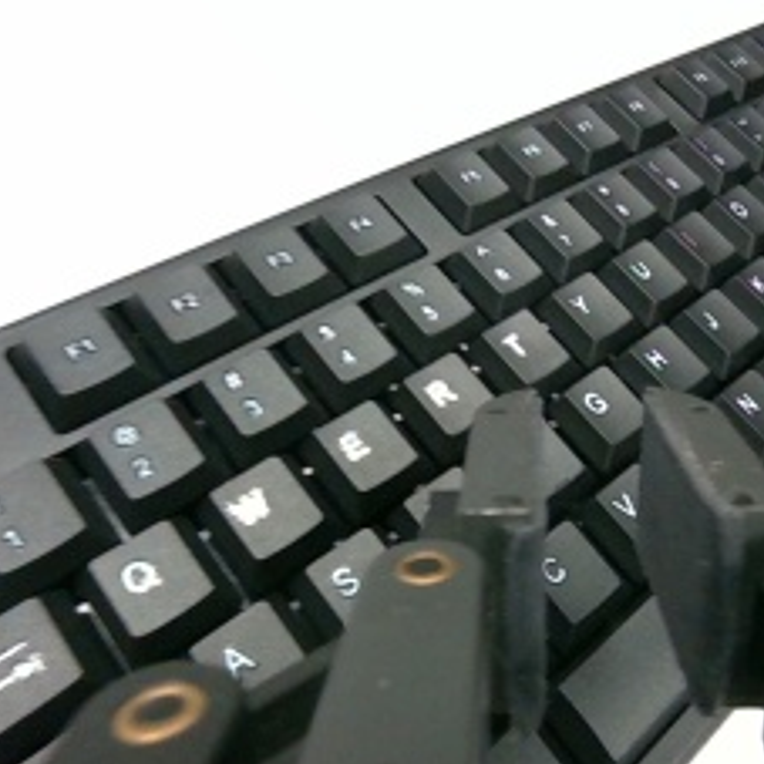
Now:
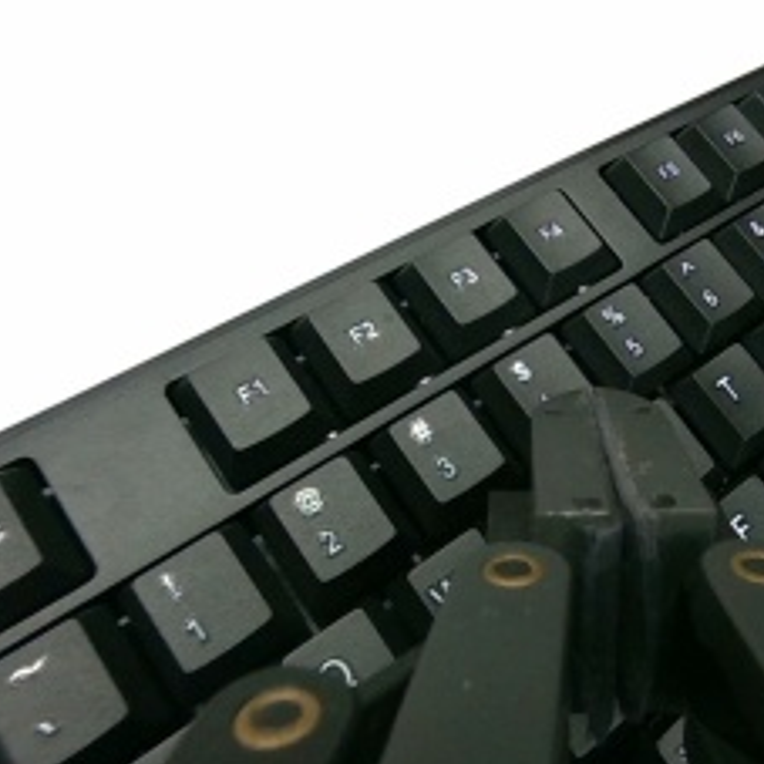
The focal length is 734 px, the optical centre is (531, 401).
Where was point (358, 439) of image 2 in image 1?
[179, 390]
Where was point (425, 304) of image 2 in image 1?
[245, 283]
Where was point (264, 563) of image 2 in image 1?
[81, 486]
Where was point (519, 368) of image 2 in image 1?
[325, 330]
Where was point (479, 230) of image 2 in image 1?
[300, 227]
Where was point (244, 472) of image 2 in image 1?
[68, 416]
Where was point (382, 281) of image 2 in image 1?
[209, 266]
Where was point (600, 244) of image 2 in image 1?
[407, 234]
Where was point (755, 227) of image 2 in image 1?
[546, 219]
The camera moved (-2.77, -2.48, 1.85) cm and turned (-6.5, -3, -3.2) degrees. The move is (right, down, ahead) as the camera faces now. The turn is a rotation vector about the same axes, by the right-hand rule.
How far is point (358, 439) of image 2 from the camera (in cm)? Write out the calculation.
Match in image 1: (179, 390)
Lens distortion: small
Without the rotation = (179, 390) rotated by (6.5, 3, 3.2) degrees = (226, 289)
Shift in y = 289 - 439 = -150 px
Pixels from centre = 289 - 401 = -112 px
Depth = (focal length * move down - pixels from centre * move ahead) / shift = (734 * (-2.48) - (-112) * 1.85) / (-150) = (-1820.32 - (-207.2)) / (-150) = -1613.12 / (-150) = 10.8 cm
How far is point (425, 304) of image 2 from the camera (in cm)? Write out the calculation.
Match in image 1: (245, 283)
Lens distortion: small
Without the rotation = (245, 283) rotated by (6.5, 3, 3.2) degrees = (291, 184)
Shift in x = 291 - 425 = -134 px
Pixels from centre = 291 - 531 = -240 px
Depth = (focal length * move right - pixels from centre * move ahead) / shift = (734 * (-2.77) - (-240) * 1.85) / (-134) = (-2033.18 - (-444)) / (-134) = -1589.18 / (-134) = 11.9 cm
